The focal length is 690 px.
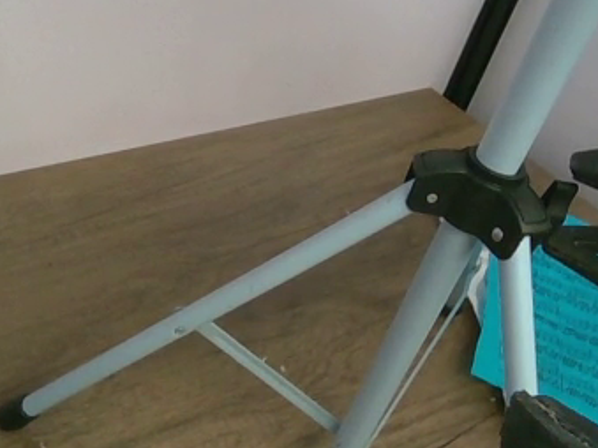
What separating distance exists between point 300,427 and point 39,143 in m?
0.350

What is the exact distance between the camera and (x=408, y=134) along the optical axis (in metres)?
0.858

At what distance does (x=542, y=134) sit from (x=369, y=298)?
1.448ft

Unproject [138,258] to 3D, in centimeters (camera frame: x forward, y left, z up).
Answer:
(58.3, 13.8, -2.9)

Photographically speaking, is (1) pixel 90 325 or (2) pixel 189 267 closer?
(1) pixel 90 325

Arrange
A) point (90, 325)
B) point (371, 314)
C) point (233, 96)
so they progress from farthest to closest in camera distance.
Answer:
point (233, 96) → point (371, 314) → point (90, 325)

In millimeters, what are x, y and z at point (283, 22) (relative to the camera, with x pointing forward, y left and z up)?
(714, 17, 211)

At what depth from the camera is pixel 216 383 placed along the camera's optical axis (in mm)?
508

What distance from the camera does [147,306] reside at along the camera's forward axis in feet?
1.793

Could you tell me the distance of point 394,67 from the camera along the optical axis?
0.889 meters

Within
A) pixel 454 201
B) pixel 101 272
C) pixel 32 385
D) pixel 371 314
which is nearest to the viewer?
pixel 454 201

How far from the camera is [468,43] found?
37.35 inches

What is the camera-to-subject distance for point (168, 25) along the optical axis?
2.060 ft

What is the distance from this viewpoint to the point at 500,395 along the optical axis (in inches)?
22.57

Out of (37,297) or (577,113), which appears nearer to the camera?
(37,297)

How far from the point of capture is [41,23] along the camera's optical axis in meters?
0.547

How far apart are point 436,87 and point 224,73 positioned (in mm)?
381

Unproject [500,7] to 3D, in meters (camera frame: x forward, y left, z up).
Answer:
(0.908, -0.258, 0.280)

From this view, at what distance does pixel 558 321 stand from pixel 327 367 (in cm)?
24.1

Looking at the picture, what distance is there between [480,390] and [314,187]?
0.858 feet

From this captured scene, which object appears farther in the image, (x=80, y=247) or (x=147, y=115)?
(x=147, y=115)

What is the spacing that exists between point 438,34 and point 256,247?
17.13 inches

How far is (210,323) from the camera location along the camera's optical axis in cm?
38.5
